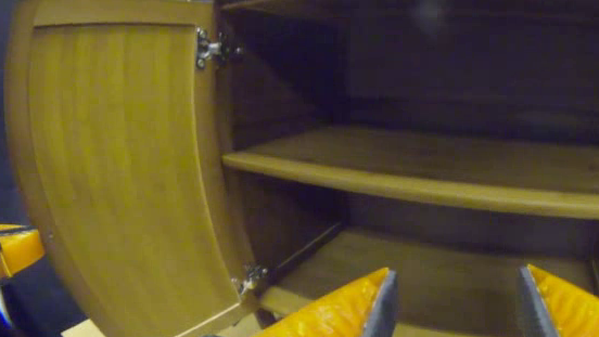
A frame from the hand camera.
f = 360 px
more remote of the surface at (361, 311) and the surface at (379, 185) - The surface at (379, 185)
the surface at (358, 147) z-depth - 45.3 cm
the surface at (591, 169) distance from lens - 28.3 cm
